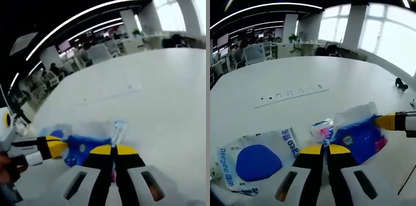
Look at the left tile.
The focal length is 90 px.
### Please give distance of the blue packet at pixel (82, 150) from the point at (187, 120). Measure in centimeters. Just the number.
25.0

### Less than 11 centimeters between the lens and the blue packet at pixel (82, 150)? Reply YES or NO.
NO

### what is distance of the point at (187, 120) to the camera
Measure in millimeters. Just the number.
149

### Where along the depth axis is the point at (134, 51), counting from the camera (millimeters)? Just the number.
2466

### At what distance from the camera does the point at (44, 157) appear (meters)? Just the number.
0.113

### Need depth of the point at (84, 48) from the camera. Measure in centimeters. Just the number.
221.8

